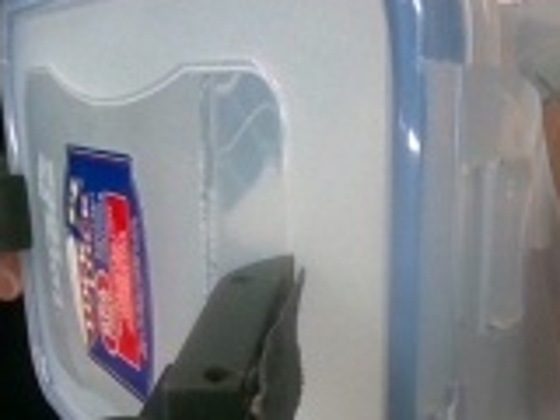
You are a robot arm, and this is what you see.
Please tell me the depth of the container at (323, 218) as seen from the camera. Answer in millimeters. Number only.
120
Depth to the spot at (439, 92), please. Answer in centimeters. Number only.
9.1
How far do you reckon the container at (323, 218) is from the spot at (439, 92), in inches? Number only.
1.4
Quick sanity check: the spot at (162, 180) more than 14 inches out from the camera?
no
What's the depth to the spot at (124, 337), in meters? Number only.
0.214
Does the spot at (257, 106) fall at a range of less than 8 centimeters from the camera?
no
